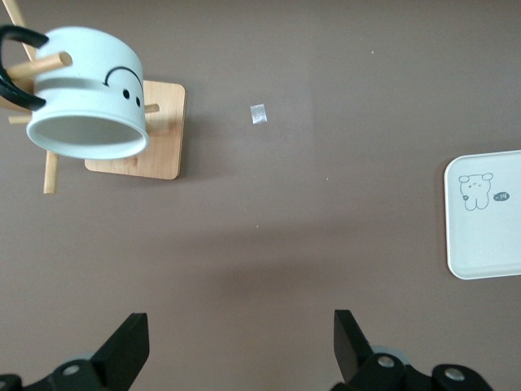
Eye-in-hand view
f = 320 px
Suppose the planner flips the frame vertically. Which side, left or right, holds the mug?
Answer:
left
Which side of the frame should the arm head for if it wants to touch the mug: right or left?
Answer:
left
